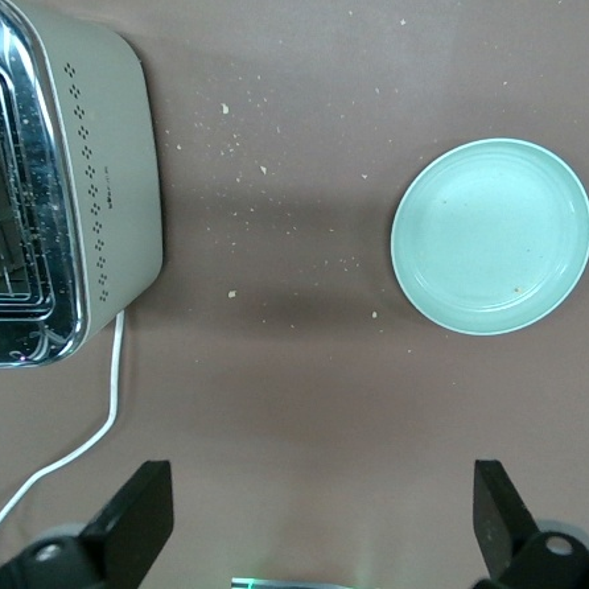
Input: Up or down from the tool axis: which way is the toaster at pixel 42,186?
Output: up
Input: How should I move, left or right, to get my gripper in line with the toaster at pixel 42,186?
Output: left
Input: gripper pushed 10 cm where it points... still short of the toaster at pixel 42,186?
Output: yes
